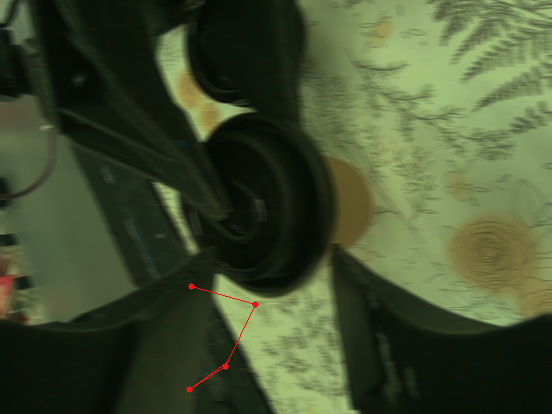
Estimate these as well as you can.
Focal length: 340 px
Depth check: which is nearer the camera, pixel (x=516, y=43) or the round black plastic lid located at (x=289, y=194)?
the round black plastic lid located at (x=289, y=194)
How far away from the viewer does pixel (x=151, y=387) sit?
73 mm
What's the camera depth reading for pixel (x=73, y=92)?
124 mm
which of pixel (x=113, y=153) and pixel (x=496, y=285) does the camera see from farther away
pixel (x=496, y=285)
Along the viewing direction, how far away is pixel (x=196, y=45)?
249 mm
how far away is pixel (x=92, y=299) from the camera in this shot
530 mm
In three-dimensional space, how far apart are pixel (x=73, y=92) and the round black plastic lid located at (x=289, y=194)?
90 mm
